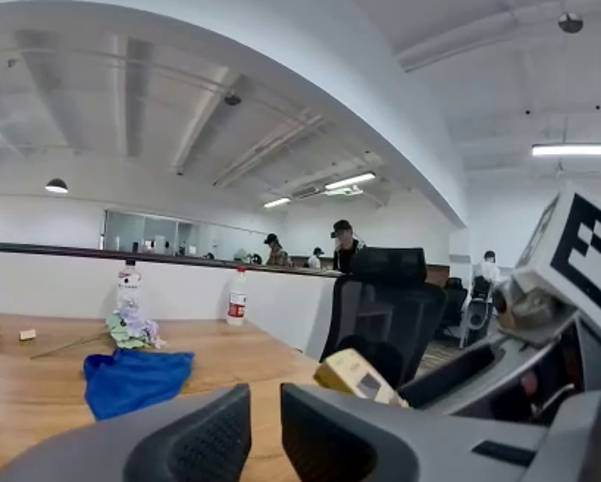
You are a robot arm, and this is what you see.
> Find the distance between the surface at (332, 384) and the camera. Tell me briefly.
About 137 mm from the camera.
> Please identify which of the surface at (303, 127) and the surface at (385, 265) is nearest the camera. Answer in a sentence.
The surface at (385, 265) is closer.
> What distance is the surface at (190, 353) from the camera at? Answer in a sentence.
That's 422 mm.
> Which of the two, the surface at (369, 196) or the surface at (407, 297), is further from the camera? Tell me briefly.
Farther: the surface at (369, 196)
